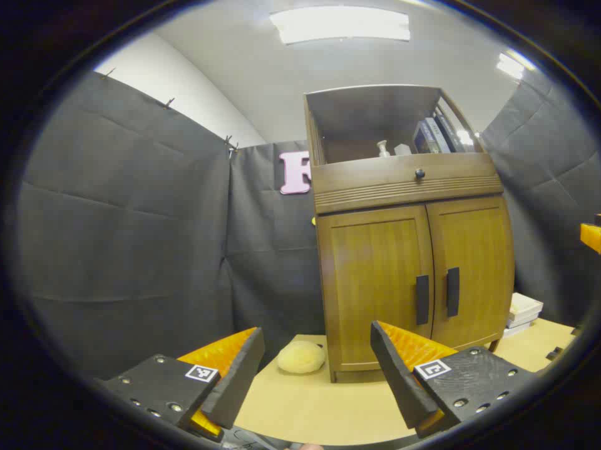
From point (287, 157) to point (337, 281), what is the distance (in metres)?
0.944

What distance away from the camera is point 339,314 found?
1.436 ft

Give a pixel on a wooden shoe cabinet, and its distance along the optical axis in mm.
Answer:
[408,249], 411 mm

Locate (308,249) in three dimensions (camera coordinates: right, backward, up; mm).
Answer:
(41, -1060, -150)

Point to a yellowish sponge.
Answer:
[301, 357]

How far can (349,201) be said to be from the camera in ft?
1.574

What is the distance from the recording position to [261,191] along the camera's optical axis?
1.154 metres

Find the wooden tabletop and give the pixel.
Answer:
[320, 405]

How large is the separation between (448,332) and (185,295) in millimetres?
999

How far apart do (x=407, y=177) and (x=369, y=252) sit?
0.778 feet

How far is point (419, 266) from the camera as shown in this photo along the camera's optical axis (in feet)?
1.288

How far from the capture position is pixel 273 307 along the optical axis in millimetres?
1056

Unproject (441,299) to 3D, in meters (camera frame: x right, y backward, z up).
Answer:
(0.324, -0.352, -0.200)

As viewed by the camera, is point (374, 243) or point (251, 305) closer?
point (374, 243)

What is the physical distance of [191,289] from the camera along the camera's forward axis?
815 millimetres

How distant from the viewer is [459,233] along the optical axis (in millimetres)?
368

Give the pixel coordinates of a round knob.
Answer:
[419, 174]

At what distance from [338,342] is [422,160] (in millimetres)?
585

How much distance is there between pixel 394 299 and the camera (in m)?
0.399

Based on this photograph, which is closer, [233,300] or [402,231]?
[402,231]
